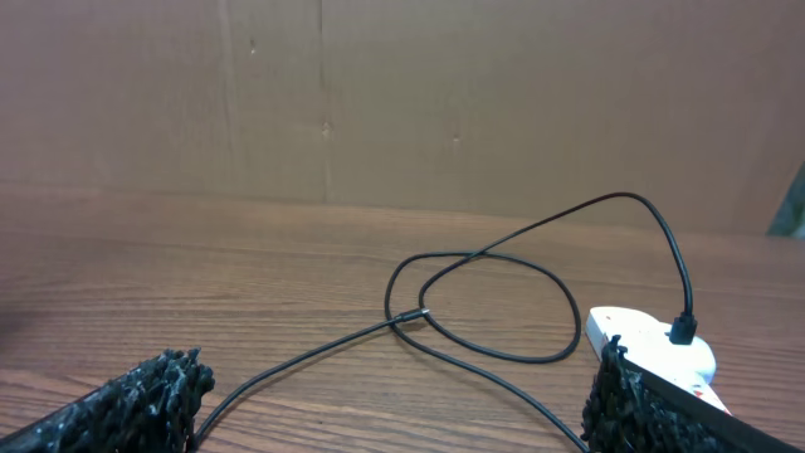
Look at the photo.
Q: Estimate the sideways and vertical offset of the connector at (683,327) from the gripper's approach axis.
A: 19.9 cm right and 11.3 cm down
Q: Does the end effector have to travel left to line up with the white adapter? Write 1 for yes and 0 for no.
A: 0
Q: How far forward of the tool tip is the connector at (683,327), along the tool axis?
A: approx. 15.8 cm
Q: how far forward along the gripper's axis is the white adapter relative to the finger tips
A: approx. 14.4 cm
